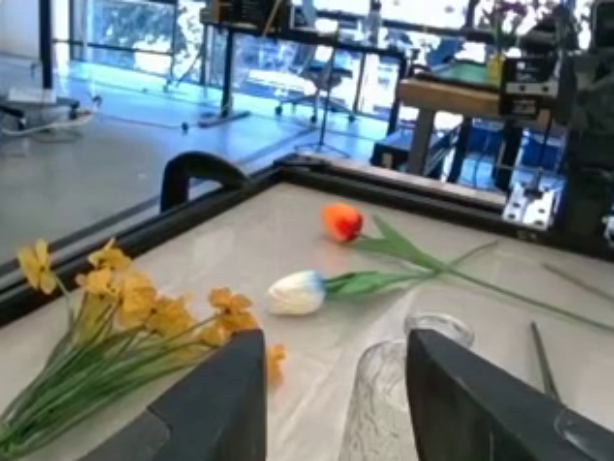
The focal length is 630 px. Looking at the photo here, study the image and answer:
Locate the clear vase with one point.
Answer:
[386,450]

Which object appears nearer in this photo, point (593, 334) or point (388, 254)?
point (593, 334)

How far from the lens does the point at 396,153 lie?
2697mm

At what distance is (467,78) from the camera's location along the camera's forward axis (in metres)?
2.10

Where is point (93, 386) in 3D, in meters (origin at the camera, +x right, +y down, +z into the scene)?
(-0.119, 0.087, 0.343)

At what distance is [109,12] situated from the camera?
4808 mm

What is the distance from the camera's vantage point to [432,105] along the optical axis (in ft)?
6.46

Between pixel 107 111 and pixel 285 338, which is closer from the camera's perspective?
pixel 285 338

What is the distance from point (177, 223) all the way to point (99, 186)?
8.740 feet

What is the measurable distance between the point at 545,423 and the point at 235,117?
473.8cm

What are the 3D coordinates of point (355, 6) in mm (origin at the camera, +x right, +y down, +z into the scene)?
(307, -1445, 4125)

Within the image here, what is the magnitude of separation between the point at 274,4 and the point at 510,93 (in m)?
3.65

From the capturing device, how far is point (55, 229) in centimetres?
255.3

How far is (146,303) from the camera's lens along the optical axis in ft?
1.32

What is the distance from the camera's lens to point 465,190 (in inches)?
34.91

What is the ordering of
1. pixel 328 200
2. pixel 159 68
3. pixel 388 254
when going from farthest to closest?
pixel 159 68 → pixel 328 200 → pixel 388 254

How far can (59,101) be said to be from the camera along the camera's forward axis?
3.91 meters

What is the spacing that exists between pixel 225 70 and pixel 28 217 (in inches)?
88.59
